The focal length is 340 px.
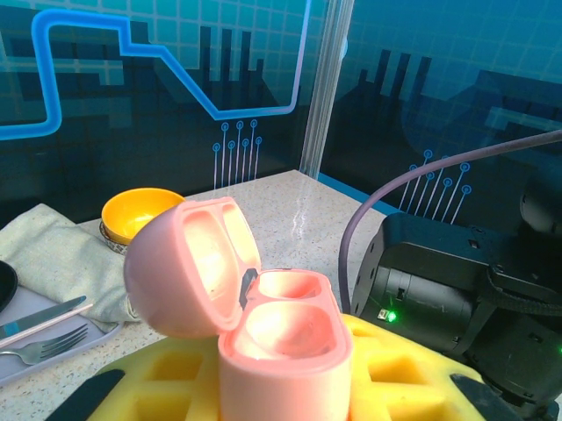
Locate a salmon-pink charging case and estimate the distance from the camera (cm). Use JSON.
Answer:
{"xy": [281, 338], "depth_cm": 6.7}

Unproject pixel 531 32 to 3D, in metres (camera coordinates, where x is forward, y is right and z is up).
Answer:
(0.519, 0.384, 0.273)

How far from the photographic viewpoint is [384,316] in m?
0.179

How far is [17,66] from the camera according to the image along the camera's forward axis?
0.408 metres

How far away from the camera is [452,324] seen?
17.3 centimetres

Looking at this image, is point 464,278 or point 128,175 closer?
point 464,278

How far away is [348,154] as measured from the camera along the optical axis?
0.811m

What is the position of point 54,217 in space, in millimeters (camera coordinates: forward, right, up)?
(458, -307, -10)

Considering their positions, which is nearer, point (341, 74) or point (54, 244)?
point (54, 244)

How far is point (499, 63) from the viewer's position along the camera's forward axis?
21.94 inches

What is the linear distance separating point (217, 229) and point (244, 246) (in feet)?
0.056

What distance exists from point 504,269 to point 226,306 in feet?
0.513

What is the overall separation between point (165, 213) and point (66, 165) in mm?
522

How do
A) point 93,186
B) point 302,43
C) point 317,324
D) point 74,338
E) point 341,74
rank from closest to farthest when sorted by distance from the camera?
point 317,324 → point 74,338 → point 93,186 → point 302,43 → point 341,74

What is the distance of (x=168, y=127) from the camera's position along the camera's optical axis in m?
0.580

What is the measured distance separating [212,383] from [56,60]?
51.0cm

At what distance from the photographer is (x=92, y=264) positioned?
1.341ft

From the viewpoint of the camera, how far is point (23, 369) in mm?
311
